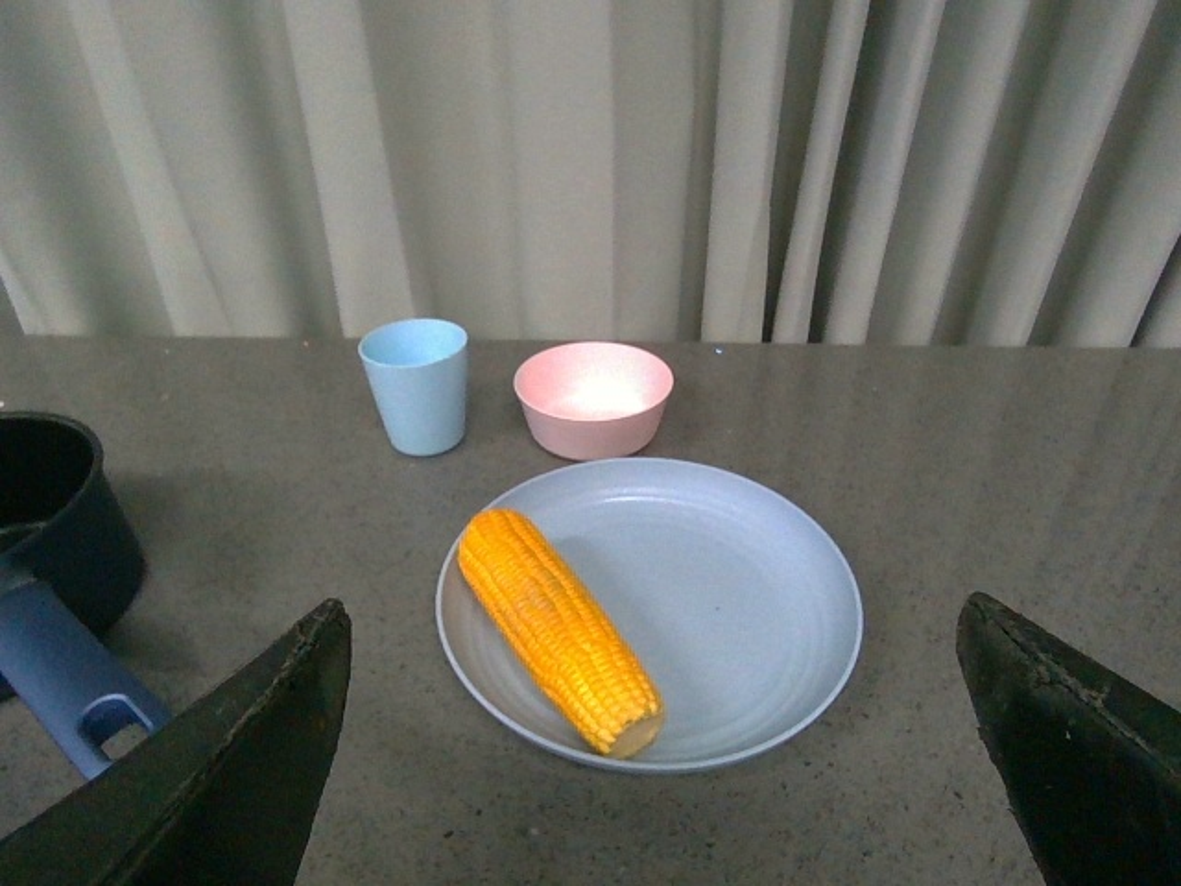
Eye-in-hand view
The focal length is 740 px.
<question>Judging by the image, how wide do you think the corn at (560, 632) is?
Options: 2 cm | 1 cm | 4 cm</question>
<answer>4 cm</answer>
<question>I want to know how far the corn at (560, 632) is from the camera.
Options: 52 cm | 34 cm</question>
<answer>34 cm</answer>
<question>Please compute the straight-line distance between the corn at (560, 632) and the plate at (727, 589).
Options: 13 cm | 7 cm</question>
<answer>13 cm</answer>
